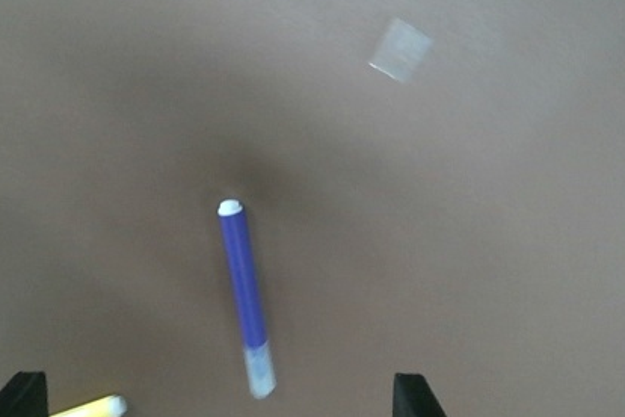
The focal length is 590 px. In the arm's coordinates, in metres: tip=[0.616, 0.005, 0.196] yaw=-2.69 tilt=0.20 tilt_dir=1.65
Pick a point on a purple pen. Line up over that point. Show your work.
Purple pen: pixel (243, 295)
Spot straight below the gripper: (264, 179)
Offset right in the image ≈ -0.013 m
Offset up in the image ≈ -0.071 m
Image right, in the arm's axes = (cos(yaw), sin(yaw)) = (cos(-2.69), sin(-2.69)) = (-0.900, -0.436)
Image up, in the arm's axes = (-sin(yaw), cos(yaw)) = (0.436, -0.900)
Move = offset right * image right + offset up * image up = -0.013 * (-0.900, -0.436) + (-0.071) * (0.436, -0.900) = (-0.019, 0.070) m
Target = tip + move = (0.616, 0.005) + (-0.019, 0.070) = (0.597, 0.075) m
Length of the move = sqrt((-0.019)^2 + 0.070^2) = 0.073 m
Lined up before moving (within 0.02 m)? 0.073 >= 0.02, so no
